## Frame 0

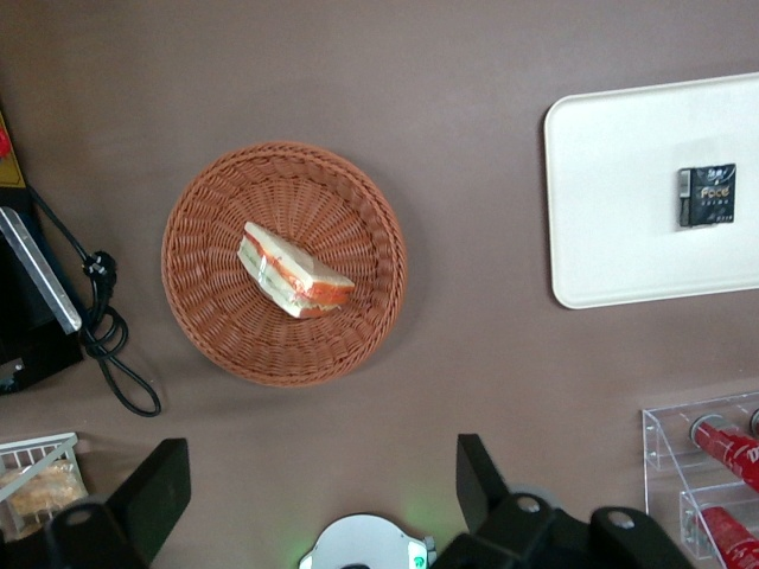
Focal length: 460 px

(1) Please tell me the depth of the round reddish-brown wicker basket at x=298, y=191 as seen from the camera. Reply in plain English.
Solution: The round reddish-brown wicker basket at x=298, y=191 has a depth from the camera of 0.567 meters.
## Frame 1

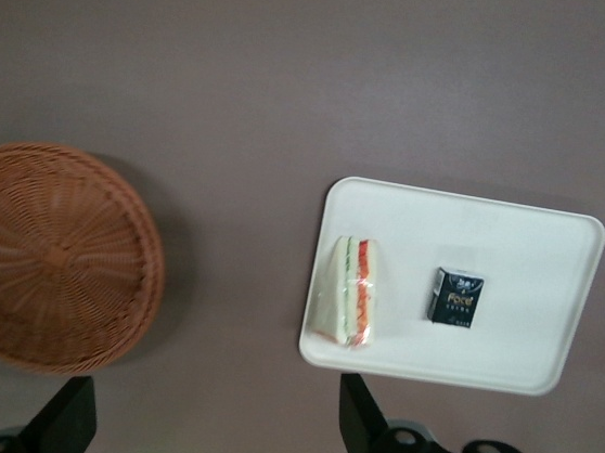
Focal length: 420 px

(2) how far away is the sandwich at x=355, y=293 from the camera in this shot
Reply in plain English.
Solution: The distance from the camera to the sandwich at x=355, y=293 is 0.553 meters.
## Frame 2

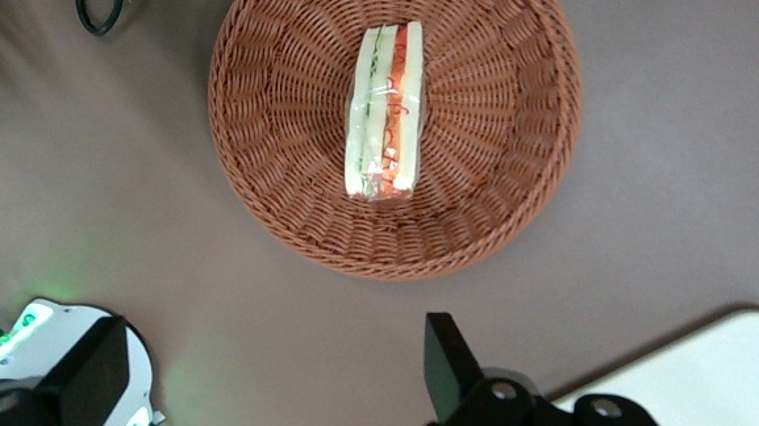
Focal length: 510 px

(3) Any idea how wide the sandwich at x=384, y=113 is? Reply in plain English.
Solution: Width-wise, the sandwich at x=384, y=113 comes in at 0.052 meters.
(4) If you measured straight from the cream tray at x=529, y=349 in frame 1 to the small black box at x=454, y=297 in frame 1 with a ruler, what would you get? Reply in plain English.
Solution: The cream tray at x=529, y=349 in frame 1 and the small black box at x=454, y=297 in frame 1 are 0.159 meters apart.
